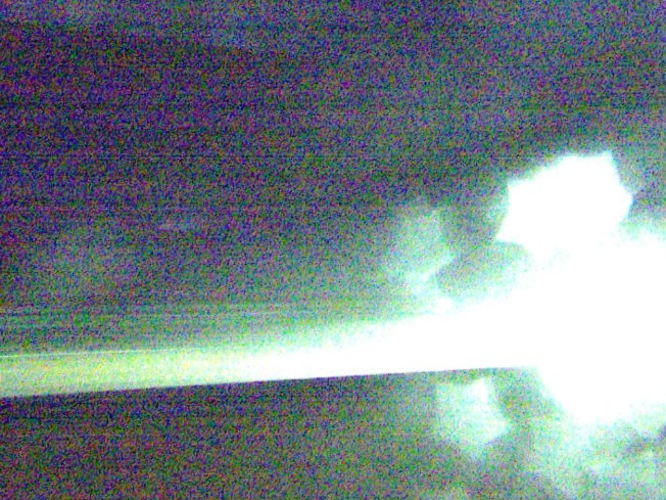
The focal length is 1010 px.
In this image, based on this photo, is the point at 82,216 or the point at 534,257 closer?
the point at 82,216

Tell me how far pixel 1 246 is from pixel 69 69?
13180mm

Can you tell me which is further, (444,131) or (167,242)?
(444,131)

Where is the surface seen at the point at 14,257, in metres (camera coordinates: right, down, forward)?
(-9.54, 0.20, 30.19)

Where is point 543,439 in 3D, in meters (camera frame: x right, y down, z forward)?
(0.85, 0.73, 4.06)

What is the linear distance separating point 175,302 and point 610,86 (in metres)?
34.3

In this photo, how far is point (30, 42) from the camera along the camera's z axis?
40.8 meters

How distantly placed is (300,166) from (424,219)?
575 centimetres

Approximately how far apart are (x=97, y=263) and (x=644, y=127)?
37.3 m

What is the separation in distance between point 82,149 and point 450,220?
45.0ft

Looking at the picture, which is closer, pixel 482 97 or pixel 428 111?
pixel 428 111

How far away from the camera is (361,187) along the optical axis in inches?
1467

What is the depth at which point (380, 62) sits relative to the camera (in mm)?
48977

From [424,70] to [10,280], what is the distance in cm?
2674

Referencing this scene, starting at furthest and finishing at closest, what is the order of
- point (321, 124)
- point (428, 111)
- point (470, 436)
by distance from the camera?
point (428, 111)
point (321, 124)
point (470, 436)

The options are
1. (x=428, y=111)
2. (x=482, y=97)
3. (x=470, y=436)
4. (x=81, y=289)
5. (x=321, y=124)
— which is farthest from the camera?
(x=482, y=97)

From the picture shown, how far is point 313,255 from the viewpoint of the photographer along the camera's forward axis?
3574cm

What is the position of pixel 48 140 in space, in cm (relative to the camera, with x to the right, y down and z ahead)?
(-1015, -374, 3593)

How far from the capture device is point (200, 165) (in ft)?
122

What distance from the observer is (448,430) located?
12.6ft

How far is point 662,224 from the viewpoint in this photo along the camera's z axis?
128 feet

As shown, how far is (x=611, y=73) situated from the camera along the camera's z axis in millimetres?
57305

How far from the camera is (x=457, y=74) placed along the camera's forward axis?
50907 millimetres
